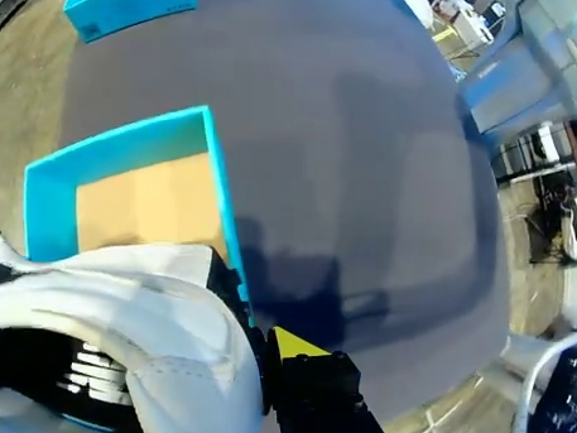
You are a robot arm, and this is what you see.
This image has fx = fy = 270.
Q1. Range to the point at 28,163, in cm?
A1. about 36.9 centimeters

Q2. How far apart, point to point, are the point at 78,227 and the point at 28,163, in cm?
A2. about 24.2 centimeters

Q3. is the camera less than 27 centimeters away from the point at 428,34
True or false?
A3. false

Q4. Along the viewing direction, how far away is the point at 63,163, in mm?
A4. about 282 millimeters

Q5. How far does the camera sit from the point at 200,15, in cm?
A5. about 47.3 centimeters

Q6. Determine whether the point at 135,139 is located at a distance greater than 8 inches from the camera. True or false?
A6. true

